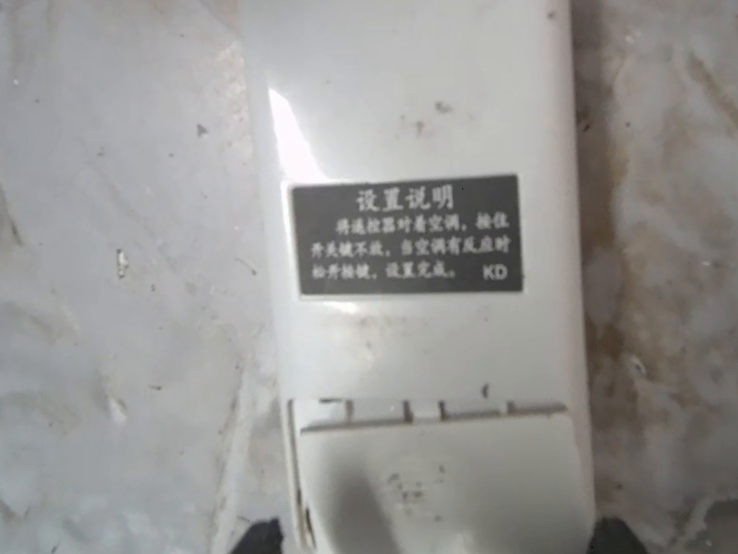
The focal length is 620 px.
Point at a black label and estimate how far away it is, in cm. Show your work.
Pixel: (406, 236)
Edges: (292, 244), (521, 232)
Span in the image = sqrt((521 - 292)**2 + (244 - 232)**2) = 229 px
Actual span ~ 3.7 cm
Distance from the camera = focal length * actual span / span in the image = 620 * 3.7 / 229 = 10.0 cm
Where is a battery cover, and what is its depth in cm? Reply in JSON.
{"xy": [438, 515], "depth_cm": 10.2}
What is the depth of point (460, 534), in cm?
10.2
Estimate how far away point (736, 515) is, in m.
0.112
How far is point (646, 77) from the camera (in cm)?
10.6
